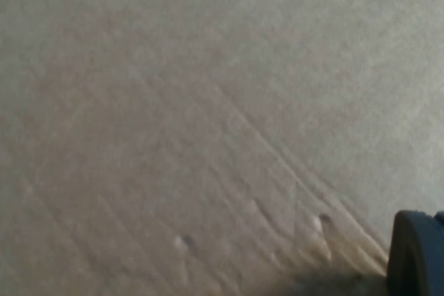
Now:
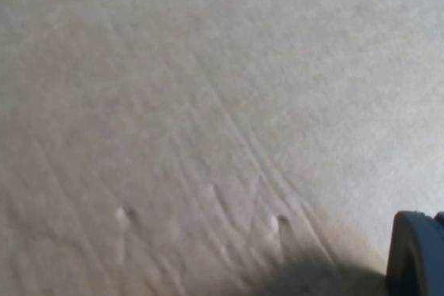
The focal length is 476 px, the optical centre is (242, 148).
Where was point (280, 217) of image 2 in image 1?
[321, 216]
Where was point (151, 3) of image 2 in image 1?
[173, 50]
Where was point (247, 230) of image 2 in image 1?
[291, 234]
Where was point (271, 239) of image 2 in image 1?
[316, 238]
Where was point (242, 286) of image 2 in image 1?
[295, 285]
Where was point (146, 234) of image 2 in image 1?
[202, 255]
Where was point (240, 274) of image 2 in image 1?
[291, 274]
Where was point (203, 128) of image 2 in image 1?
[237, 150]
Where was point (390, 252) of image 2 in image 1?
moved
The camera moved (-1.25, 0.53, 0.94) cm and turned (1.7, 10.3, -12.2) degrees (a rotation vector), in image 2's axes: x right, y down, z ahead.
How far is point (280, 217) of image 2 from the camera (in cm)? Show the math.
Match in image 1: (321, 216)
Lens distortion: small
Without the rotation = (321, 216) rotated by (-1.7, -10.3, 12.2) degrees = (218, 236)
Shift in x = 218 - 280 = -62 px
Pixels from centre = 218 - 242 = -24 px
Depth = (focal length * move right - pixels from centre * move ahead) / shift = (476 * (-1.25) - (-24) * 0.94) / (-62) = (-595 - (-22.56)) / (-62) = -572.44 / (-62) = 9.2 cm
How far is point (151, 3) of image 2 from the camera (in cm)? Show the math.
Match in image 1: (173, 50)
Lens distortion: small
Without the rotation = (173, 50) rotated by (-1.7, -10.3, 12.2) degrees = (106, 39)
Shift in x = 106 - 151 = -45 px
Pixels from centre = 106 - 242 = -136 px
Depth = (focal length * move right - pixels from centre * move ahead) / shift = (476 * (-1.25) - (-136) * 0.94) / (-45) = (-595 - (-127.84)) / (-45) = -467.16 / (-45) = 10.4 cm
